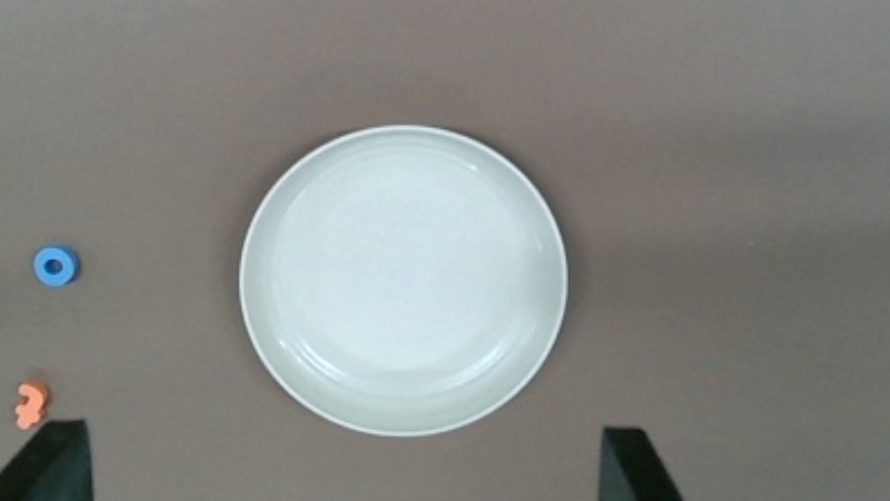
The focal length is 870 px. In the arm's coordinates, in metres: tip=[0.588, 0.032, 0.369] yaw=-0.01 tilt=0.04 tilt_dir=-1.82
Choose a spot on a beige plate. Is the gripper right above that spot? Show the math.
Beige plate: pixel (405, 282)
Going straight down, the gripper lands at: (391, 138)
Error right in the image ≈ 0.007 m
Error up in the image ≈ -0.094 m
Image right, in the arm's axes = (cos(yaw), sin(yaw)) = (cos(-0.01), sin(-0.01)) = (1.000, -0.010)
Image up, in the arm's axes = (-sin(yaw), cos(yaw)) = (0.010, 1.000)
Move = error right × image right + error up × image up = 0.007 × (1.000, -0.010) + (-0.094) × (0.010, 1.000) = (0.006, -0.094) m
New position = tip + move = (0.588, 0.032) + (0.006, -0.094) = (0.594, -0.062) m
Length of the move = √(0.006² + (-0.094)²) = 0.094 m
Lined up (within 0.02 m)? 0.094 ≥ 0.02, so no
